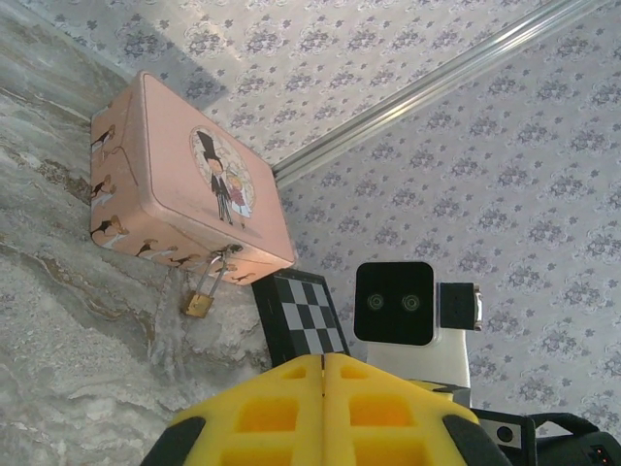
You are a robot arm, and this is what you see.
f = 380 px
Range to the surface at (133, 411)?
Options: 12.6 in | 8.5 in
12.6 in
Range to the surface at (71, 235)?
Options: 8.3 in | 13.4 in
13.4 in
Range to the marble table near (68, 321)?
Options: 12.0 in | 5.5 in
12.0 in
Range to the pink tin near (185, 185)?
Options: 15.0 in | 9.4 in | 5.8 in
15.0 in
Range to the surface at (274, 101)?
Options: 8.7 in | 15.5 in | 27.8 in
27.8 in
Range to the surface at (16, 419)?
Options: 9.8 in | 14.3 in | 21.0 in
9.8 in
